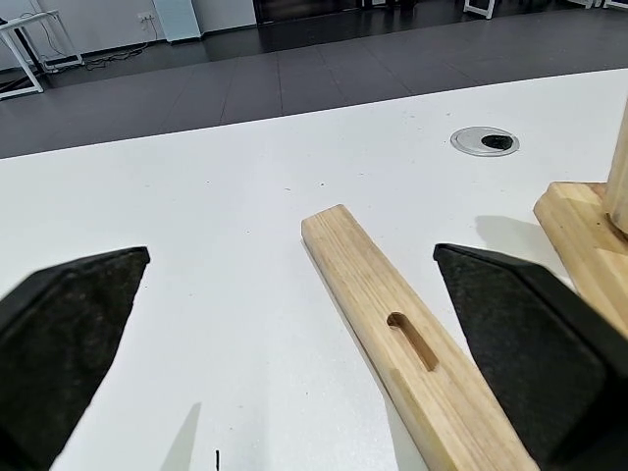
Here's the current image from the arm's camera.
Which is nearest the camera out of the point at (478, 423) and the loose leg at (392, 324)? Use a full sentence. Out of the point at (478, 423) and the loose leg at (392, 324), closest to the camera is the point at (478, 423).
